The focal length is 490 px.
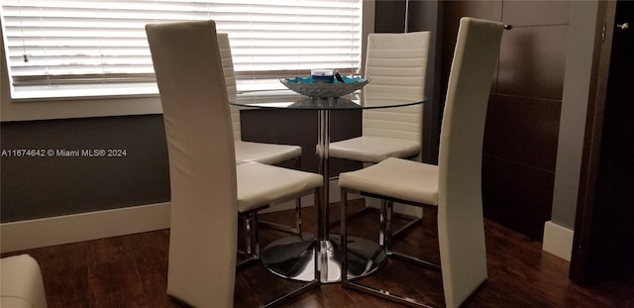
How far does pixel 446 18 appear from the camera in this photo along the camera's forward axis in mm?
3121

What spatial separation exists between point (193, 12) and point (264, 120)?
74 cm

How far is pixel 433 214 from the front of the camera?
120 inches

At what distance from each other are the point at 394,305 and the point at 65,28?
2.07 m

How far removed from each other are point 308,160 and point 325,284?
1174 millimetres

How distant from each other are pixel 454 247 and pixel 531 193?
0.97 metres

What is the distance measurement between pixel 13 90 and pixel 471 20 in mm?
2156

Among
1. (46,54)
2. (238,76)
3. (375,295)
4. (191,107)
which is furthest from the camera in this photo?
(238,76)

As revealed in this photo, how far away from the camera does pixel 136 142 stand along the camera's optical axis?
8.88 ft

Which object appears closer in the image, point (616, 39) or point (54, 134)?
point (616, 39)

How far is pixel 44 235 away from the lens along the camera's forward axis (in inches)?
101

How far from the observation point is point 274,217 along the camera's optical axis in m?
3.04

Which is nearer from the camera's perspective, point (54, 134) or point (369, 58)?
point (54, 134)

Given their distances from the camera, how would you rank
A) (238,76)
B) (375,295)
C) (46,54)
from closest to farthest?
1. (375,295)
2. (46,54)
3. (238,76)

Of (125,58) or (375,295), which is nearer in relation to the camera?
(375,295)

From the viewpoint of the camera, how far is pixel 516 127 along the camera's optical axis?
267 centimetres

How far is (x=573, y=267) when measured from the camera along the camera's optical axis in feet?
7.14

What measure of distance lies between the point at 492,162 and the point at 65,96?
2344 mm

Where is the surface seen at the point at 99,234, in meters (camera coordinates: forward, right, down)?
(2.69, -1.19, 0.44)

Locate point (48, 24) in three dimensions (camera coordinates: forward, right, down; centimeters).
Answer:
(244, -133, -64)

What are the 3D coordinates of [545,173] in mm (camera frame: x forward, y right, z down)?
(2518, 1169, 101)

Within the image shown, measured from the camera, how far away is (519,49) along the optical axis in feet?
8.55

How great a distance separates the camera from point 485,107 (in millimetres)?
1988
